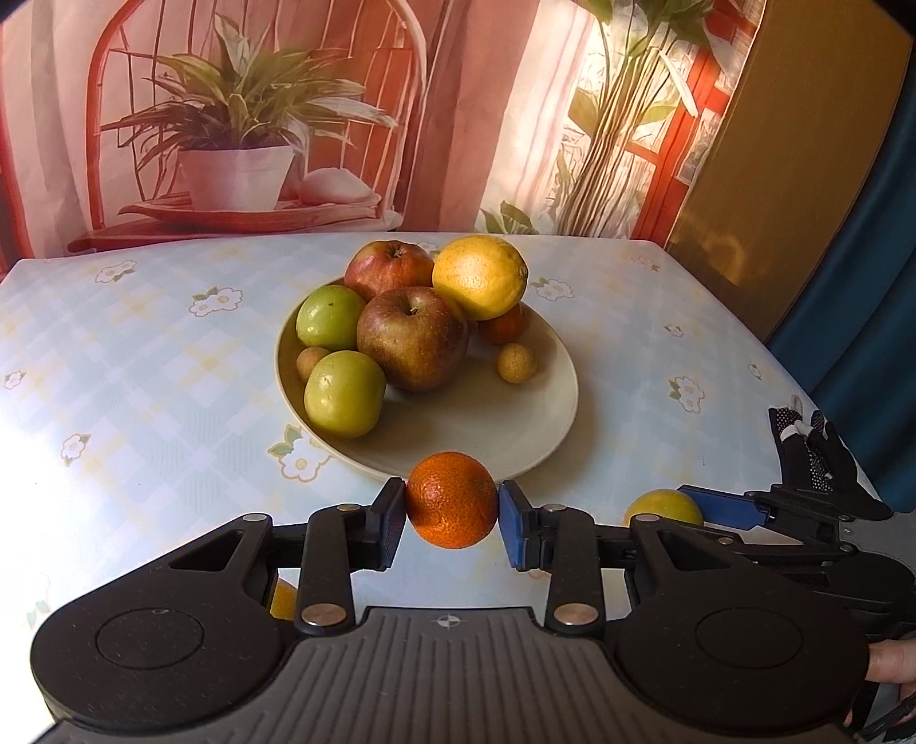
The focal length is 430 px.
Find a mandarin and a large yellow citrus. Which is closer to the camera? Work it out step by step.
Mandarin: at (450, 499), depth ≈ 14.0 cm
Large yellow citrus: at (481, 272), depth ≈ 25.0 cm
Comparison: 14.0 < 25.0
Closer to the camera: mandarin
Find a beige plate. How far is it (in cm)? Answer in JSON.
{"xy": [504, 424], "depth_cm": 27.0}
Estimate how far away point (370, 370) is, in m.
0.222
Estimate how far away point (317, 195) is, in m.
0.475
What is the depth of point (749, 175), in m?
0.548
